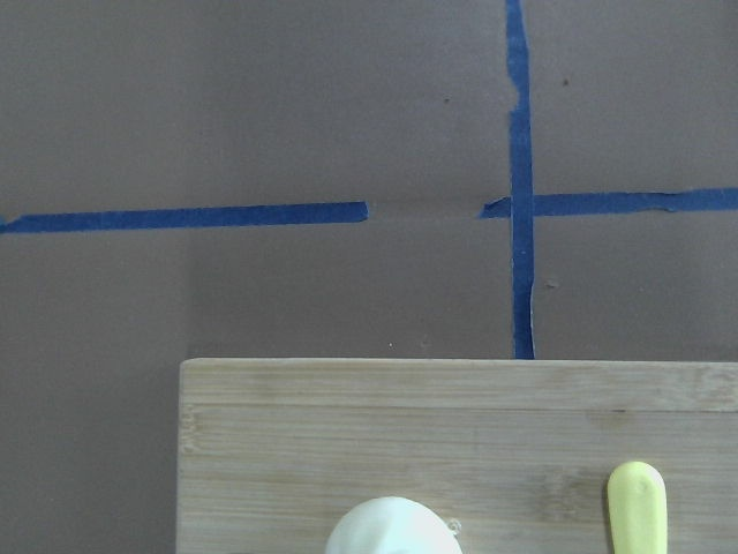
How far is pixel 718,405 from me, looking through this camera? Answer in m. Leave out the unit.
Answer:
0.215
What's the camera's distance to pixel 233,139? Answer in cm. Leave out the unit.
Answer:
26.9
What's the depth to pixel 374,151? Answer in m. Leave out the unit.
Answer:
0.259
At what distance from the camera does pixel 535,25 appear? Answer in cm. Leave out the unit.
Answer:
25.2
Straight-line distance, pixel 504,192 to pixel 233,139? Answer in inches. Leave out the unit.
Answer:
5.4
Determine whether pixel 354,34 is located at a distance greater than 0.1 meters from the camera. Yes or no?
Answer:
yes
